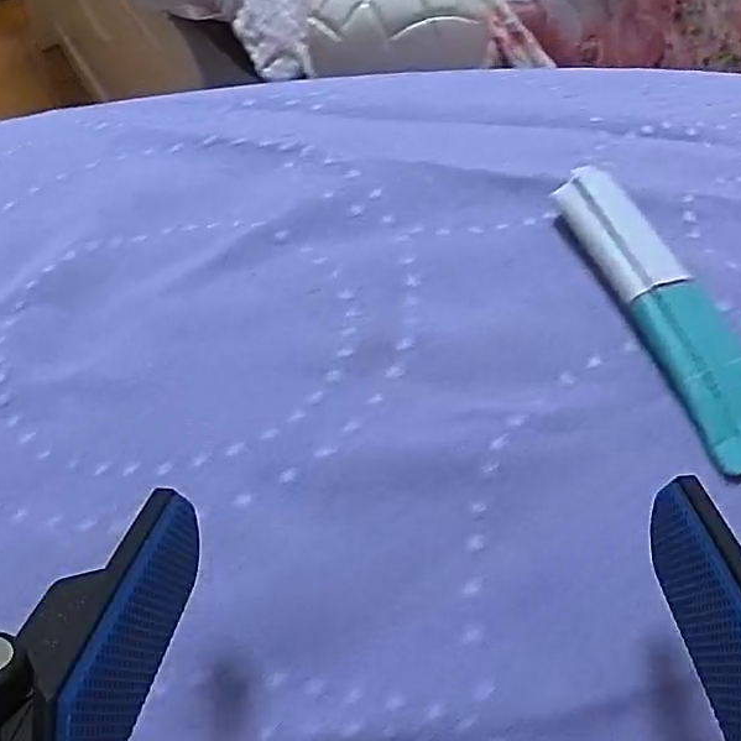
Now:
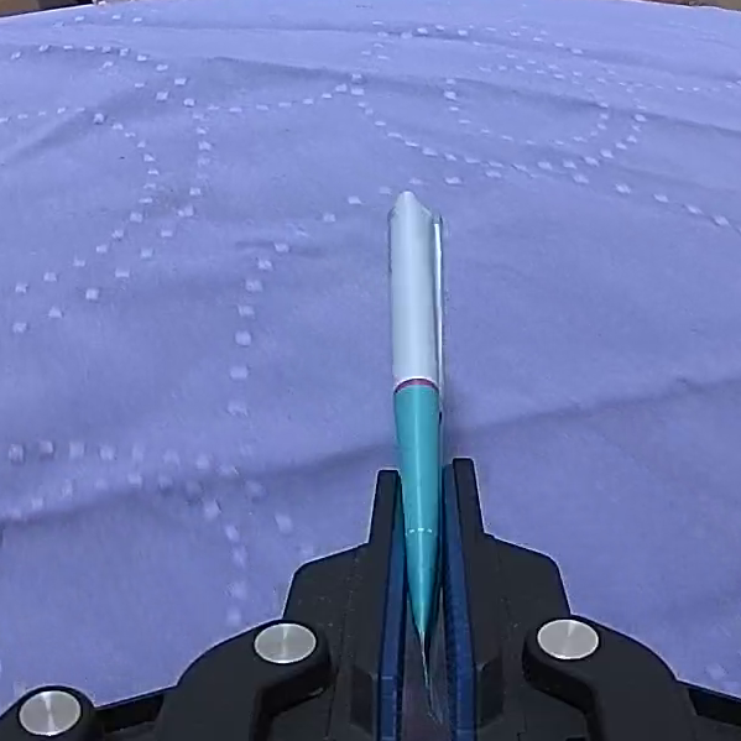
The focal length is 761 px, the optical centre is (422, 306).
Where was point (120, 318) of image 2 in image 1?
[324, 512]
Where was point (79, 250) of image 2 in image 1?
[269, 415]
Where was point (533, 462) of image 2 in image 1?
out of view
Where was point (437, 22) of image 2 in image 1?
[661, 118]
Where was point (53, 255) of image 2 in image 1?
[237, 419]
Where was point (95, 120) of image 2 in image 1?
[278, 238]
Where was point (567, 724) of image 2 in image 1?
on the gripper
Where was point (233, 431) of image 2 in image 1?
[467, 667]
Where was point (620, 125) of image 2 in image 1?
out of view
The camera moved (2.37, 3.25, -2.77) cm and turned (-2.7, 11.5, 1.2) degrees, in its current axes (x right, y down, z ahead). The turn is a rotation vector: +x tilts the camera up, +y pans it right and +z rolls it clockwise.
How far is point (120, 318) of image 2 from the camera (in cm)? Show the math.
Match in image 1: (324, 512)
Lens distortion: too large to triangulate
Depth by eye ≈ 17.1 cm
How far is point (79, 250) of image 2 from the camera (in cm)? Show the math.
Match in image 1: (269, 415)
Lens distortion: too large to triangulate
Depth by eye ≈ 18.5 cm
